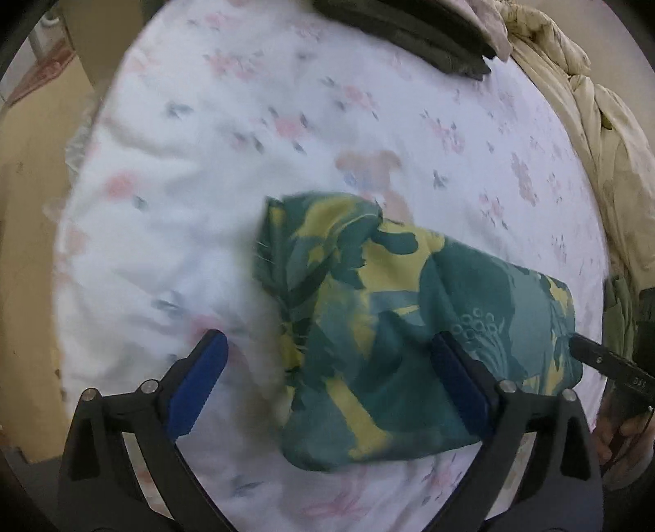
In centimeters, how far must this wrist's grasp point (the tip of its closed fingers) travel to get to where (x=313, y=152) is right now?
11.0

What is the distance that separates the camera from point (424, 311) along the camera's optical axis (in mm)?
107

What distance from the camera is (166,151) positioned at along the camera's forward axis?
12.4 centimetres

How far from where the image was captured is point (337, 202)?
120 millimetres

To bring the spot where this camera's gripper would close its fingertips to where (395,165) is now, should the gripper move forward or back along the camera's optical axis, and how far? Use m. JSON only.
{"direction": "forward", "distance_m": 0.043}

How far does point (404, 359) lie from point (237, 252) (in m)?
0.097

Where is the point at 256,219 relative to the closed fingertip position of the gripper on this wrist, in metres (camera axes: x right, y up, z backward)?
(-0.039, 0.059, -0.002)

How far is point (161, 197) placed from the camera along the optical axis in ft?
0.395

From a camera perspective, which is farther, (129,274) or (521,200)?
(521,200)

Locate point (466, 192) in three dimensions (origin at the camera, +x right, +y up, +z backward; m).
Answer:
(0.124, 0.064, -0.195)

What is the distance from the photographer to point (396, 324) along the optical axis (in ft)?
0.337

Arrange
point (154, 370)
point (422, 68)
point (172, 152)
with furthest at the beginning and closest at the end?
point (422, 68), point (172, 152), point (154, 370)

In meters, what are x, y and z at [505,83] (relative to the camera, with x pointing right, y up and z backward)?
(0.364, 0.370, -0.314)

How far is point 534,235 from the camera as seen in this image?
8.77 inches

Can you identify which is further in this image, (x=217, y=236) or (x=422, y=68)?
(x=422, y=68)

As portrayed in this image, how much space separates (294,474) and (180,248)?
5.91 inches

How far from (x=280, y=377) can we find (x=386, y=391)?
0.056m

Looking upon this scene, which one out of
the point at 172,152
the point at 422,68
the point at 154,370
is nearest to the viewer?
the point at 154,370

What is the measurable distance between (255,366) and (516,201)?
299 millimetres

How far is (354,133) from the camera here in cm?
16.9

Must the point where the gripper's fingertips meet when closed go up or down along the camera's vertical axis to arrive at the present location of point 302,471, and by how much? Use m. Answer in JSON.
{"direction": "down", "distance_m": 0.093}

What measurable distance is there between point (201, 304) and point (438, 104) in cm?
28.0

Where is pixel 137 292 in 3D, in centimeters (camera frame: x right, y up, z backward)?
(-10.4, -1.6, -10.8)

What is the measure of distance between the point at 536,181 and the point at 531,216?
8.0 cm

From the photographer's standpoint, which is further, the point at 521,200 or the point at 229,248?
the point at 521,200

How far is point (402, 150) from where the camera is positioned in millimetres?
180

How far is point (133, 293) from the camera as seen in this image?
0.107m
